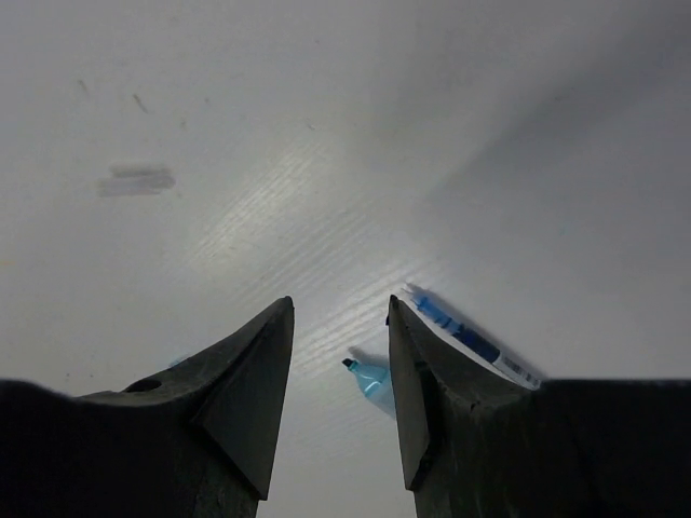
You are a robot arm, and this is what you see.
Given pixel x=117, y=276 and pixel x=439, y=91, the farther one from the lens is pixel x=117, y=276.
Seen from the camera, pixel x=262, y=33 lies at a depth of 21.5 cm.
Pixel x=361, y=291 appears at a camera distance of 25.2 cm.
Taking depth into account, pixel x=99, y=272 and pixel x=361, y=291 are 18.3 cm apart.
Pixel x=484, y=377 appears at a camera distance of 8.1 cm.
